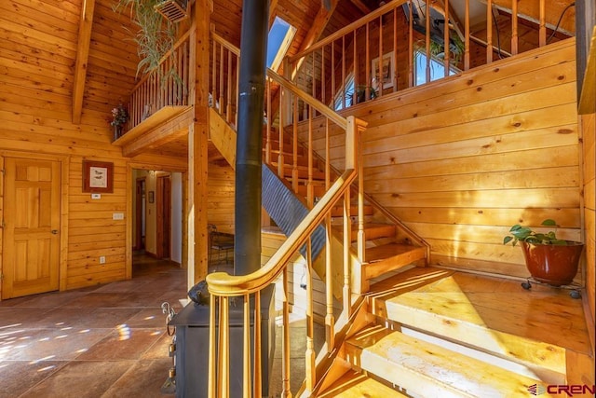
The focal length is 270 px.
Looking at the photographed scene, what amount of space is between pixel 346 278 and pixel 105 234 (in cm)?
445

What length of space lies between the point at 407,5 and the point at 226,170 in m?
4.46

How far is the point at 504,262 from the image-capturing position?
1979 mm

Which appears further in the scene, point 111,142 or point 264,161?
point 111,142

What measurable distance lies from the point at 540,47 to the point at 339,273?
2.13m

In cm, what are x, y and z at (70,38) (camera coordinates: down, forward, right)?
(-202, 339, -287)

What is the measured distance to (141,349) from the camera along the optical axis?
2.35 meters

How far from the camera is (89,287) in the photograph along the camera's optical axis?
4.12 metres

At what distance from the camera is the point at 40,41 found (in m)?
3.29

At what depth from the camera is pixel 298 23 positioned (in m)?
4.42

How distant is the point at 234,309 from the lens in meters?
1.58

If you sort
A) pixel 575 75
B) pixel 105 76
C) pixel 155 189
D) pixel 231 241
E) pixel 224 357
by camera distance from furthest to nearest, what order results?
1. pixel 155 189
2. pixel 231 241
3. pixel 105 76
4. pixel 575 75
5. pixel 224 357

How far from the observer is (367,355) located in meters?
1.40

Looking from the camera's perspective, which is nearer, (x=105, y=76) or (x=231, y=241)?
(x=105, y=76)

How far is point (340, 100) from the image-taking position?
4.94 meters

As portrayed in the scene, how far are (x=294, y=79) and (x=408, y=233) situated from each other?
251cm

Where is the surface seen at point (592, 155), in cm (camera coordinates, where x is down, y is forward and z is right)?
(-17, 103, 113)

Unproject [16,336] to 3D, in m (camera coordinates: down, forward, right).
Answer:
(1.33, 2.59, -2.71)

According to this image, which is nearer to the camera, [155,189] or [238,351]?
[238,351]

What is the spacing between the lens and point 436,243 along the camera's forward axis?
2301mm

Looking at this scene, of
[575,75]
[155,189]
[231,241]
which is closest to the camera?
[575,75]

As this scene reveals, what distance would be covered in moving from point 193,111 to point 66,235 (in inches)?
122

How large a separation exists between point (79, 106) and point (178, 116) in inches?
84.4
